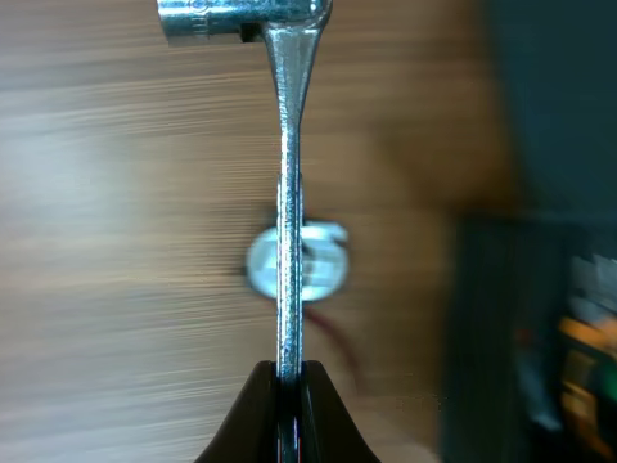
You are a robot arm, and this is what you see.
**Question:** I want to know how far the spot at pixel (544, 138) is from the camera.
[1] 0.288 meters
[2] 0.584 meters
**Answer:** [1] 0.288 meters

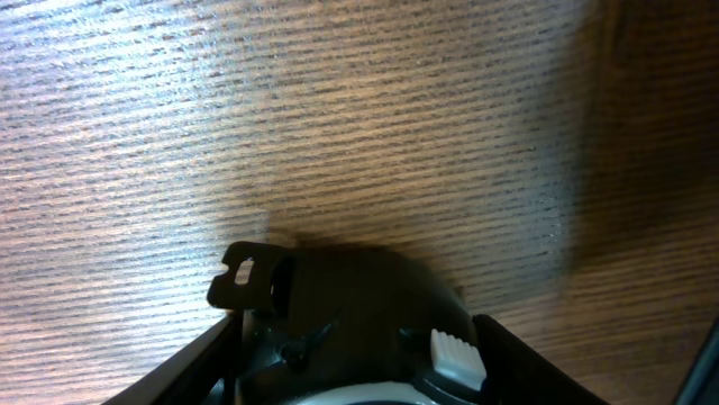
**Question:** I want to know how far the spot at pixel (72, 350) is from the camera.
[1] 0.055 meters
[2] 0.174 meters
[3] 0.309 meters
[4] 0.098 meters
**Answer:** [4] 0.098 meters

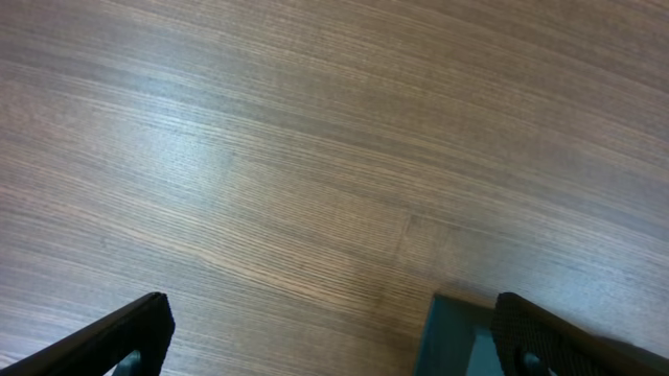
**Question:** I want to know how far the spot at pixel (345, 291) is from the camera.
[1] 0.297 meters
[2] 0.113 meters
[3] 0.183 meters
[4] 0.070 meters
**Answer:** [1] 0.297 meters

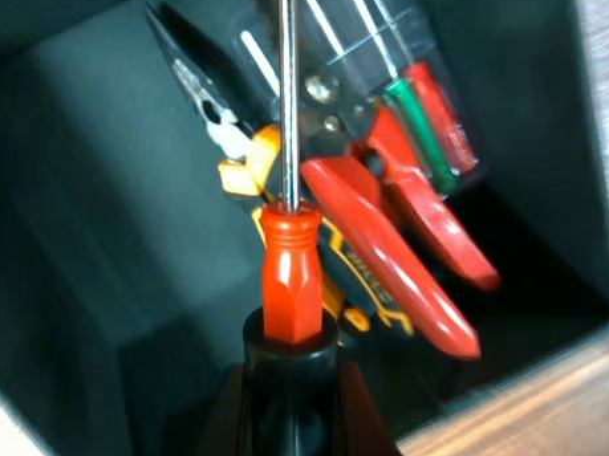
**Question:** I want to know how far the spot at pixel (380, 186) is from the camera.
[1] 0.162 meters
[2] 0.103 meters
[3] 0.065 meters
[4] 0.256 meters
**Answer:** [1] 0.162 meters

